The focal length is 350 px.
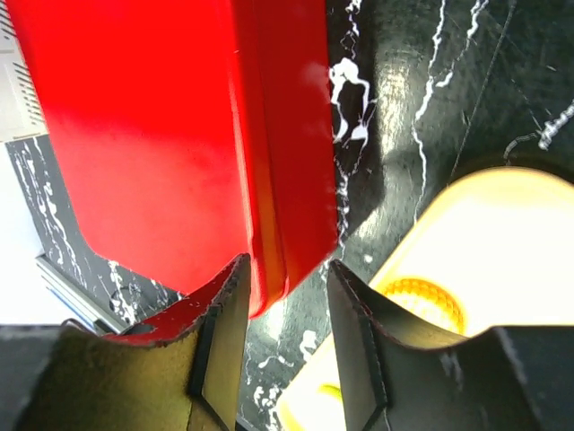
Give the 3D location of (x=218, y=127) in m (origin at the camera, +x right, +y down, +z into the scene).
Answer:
(-0.029, -0.037, 0.141)

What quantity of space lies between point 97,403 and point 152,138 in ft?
0.487

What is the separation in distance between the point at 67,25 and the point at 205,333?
181 millimetres

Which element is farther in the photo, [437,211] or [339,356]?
[437,211]

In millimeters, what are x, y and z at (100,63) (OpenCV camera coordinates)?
(-93, -76, 170)

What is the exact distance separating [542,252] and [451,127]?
66 millimetres

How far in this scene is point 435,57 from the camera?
14.6 cm

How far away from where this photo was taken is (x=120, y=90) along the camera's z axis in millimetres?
169

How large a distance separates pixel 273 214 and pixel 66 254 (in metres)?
0.520

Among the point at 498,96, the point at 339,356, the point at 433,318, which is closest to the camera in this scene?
the point at 339,356

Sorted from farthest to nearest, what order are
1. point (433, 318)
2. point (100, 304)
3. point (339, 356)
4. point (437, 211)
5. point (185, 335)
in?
point (100, 304), point (433, 318), point (437, 211), point (339, 356), point (185, 335)

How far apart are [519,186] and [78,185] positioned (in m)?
0.258

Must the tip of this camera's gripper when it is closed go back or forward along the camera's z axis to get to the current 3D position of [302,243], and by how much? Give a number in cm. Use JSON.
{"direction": "forward", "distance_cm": 3.3}

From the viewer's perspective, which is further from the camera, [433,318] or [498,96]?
[433,318]

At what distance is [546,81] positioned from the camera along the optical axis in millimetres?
128

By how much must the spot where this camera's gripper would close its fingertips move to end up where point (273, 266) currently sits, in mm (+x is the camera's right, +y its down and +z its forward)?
(-6, 3, 16)

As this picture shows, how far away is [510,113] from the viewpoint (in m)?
0.138

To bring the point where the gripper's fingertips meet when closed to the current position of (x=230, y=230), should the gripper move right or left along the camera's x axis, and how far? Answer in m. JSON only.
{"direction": "left", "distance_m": 0.026}

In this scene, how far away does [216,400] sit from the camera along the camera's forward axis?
0.088 metres

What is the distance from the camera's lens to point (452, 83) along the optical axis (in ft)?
0.479

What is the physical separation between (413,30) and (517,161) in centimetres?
6.9

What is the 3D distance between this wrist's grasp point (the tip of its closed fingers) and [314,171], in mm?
54

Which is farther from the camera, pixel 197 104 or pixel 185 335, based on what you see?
pixel 197 104

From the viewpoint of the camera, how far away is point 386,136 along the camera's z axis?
0.172 metres

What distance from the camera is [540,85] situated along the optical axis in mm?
129

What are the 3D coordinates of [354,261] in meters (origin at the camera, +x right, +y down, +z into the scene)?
(0.039, 0.026, 0.214)

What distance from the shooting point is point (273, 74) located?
140 millimetres
